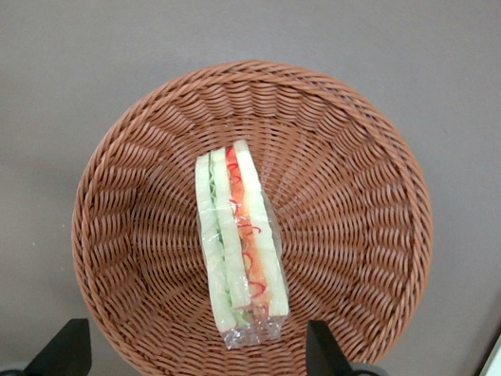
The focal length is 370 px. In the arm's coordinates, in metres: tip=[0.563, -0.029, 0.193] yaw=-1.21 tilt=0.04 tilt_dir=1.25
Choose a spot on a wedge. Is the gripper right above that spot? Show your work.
Wedge: at (236, 251)
Spot straight below the gripper: (212, 269)
Error right in the picture ≈ 0.016 m
Error up in the picture ≈ 0.011 m
Picture right, in the arm's axes = (cos(yaw), sin(yaw)) = (cos(-1.21), sin(-1.21)) = (0.353, -0.936)
Picture up, in the arm's axes = (-sin(yaw), cos(yaw)) = (0.936, 0.353)
Move = error right * picture right + error up * picture up = 0.016 * (0.353, -0.936) + 0.011 * (0.936, 0.353) = (0.016, -0.011) m
Goal = tip + move = (0.563, -0.029) + (0.016, -0.011) = (0.579, -0.040) m
Length of the move = sqrt(0.016^2 + (-0.011)^2) = 0.019 m
Lined up (within 0.02 m)? 0.019 < 0.02, so yes
